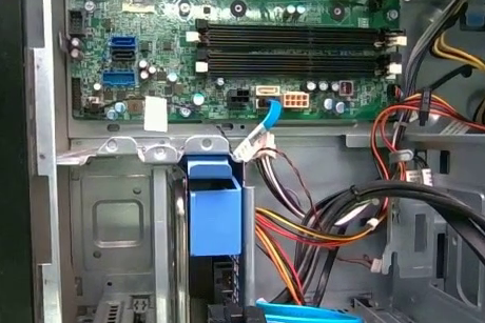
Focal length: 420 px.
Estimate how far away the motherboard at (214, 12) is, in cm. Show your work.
True span ≈ 24.4 cm
Edges: (68, 12), (399, 12)
Span in the image = 399 − 68 = 331 px
Depth = focal length × true span / span in the image = 420 × 24.4 / 331 = 31.0 cm
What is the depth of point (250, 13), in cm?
30.4
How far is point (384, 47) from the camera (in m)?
0.31
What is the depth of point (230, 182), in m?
0.17
